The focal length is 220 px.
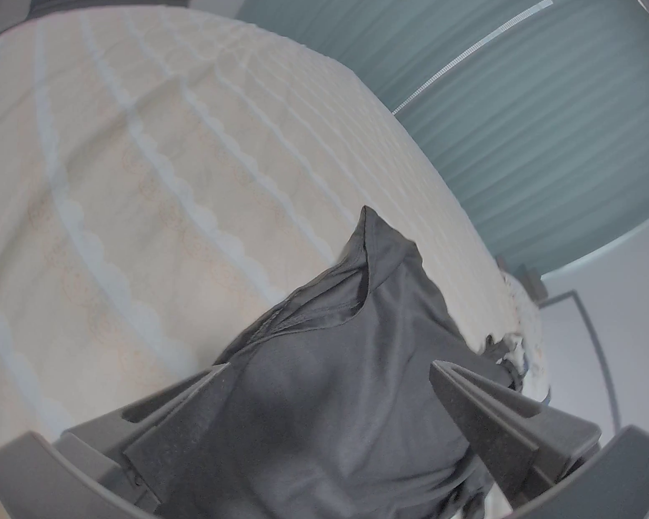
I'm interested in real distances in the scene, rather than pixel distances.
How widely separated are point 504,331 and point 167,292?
0.914 metres

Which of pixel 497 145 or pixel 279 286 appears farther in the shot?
pixel 497 145

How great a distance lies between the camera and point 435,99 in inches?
41.50

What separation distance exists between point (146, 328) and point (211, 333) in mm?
38

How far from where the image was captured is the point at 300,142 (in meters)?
0.265

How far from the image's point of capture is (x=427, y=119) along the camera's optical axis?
1.146m

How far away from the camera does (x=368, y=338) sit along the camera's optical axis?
18.7 cm

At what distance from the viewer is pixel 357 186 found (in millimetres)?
310

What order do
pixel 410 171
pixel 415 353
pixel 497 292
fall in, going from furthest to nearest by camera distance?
1. pixel 497 292
2. pixel 410 171
3. pixel 415 353

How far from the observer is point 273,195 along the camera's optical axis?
0.197m

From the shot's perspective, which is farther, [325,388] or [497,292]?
[497,292]

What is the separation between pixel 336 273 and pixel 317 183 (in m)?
0.121

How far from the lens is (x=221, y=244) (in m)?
0.146

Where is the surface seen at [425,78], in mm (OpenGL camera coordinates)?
(612, 1112, -996)

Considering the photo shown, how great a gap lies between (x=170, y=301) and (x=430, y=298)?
0.304 m

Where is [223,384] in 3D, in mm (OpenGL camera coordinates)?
(-48, -59, -87)

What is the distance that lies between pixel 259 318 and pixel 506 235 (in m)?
1.804

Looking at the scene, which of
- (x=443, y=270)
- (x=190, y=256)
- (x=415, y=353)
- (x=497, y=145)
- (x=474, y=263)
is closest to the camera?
(x=190, y=256)

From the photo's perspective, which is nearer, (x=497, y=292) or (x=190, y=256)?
(x=190, y=256)

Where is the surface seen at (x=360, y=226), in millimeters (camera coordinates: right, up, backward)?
(44, 41, -260)

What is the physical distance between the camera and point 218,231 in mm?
148

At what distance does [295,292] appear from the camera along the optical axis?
16.2cm

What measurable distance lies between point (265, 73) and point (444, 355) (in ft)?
1.740
